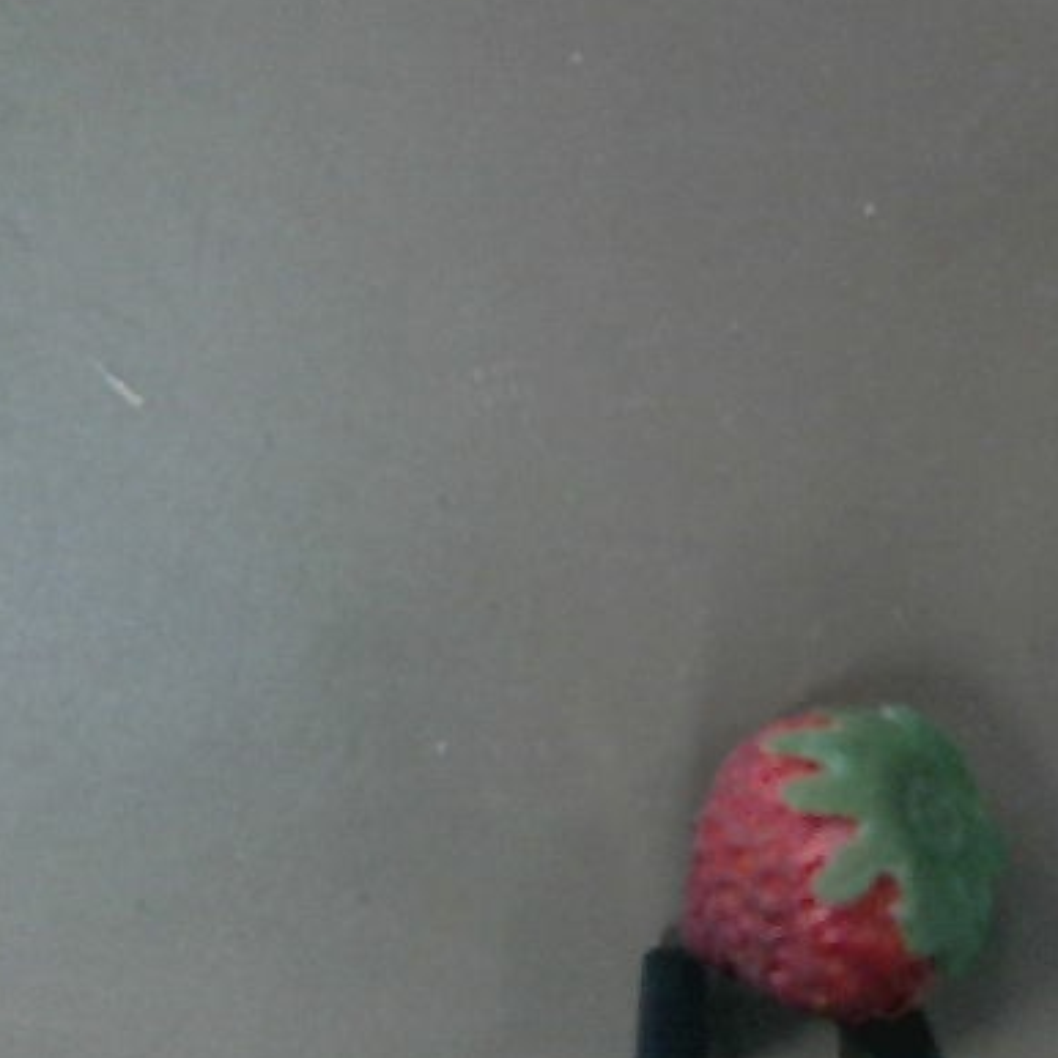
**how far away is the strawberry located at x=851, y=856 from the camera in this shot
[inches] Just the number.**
5.1

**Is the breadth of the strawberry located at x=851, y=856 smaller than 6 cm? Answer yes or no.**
yes

